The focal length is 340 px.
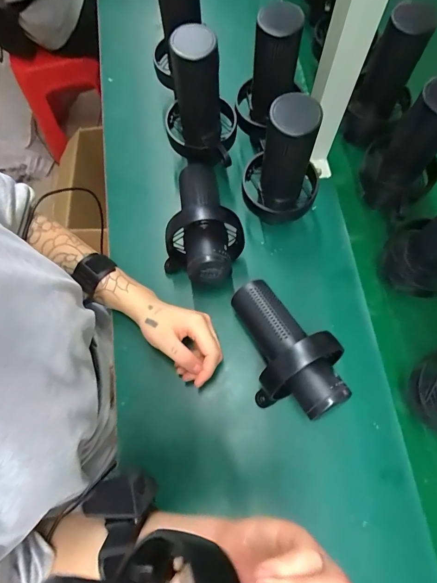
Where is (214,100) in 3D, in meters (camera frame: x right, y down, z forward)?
(-0.004, -0.242, 0.448)

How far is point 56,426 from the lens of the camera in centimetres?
25.9

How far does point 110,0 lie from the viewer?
674 millimetres

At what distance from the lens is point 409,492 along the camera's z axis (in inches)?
14.97

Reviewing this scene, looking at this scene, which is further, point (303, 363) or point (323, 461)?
point (323, 461)

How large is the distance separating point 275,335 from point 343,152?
0.362 m

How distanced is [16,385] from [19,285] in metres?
0.073

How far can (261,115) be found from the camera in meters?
0.487

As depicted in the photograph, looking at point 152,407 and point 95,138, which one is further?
point 95,138

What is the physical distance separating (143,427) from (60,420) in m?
0.248

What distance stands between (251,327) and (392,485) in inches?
9.97

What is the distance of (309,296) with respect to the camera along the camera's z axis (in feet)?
1.582

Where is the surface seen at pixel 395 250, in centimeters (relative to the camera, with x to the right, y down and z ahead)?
(24.4, -5.5, 46.7)

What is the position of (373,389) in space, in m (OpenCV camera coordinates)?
(0.201, 0.128, 0.431)

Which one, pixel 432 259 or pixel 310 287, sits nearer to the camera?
pixel 432 259

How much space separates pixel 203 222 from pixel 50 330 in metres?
0.221

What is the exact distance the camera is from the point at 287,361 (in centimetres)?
35.5

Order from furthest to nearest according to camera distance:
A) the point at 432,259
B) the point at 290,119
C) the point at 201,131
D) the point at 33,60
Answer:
the point at 33,60
the point at 201,131
the point at 432,259
the point at 290,119

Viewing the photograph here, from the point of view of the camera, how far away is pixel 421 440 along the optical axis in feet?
2.673

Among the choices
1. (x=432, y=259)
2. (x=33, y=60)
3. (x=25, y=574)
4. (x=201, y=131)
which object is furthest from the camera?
(x=33, y=60)

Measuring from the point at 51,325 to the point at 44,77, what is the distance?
1.016m

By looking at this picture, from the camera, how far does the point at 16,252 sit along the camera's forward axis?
0.271m

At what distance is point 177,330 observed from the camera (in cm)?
38.6
